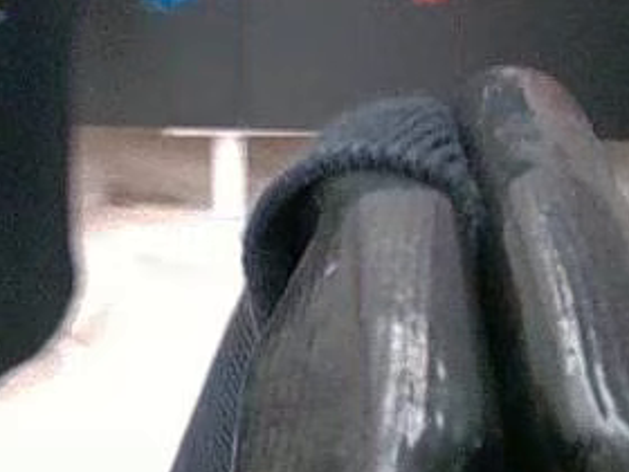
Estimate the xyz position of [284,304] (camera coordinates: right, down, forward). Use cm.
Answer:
(-0.2, 0.5, 6.8)

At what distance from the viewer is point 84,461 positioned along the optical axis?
1092 millimetres

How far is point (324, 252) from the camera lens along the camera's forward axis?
6.7 centimetres

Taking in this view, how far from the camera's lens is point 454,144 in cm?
8.1

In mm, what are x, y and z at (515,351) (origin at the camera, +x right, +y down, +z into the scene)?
(14, 8, 62)

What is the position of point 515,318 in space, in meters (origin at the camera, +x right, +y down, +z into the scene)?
(0.014, 0.006, 0.063)

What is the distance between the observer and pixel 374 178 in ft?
0.242

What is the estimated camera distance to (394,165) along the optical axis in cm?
7.5

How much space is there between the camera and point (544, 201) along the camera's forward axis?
0.069 m

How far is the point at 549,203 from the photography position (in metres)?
0.069

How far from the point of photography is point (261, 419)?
0.206 feet

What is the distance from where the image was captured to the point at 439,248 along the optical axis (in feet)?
0.216
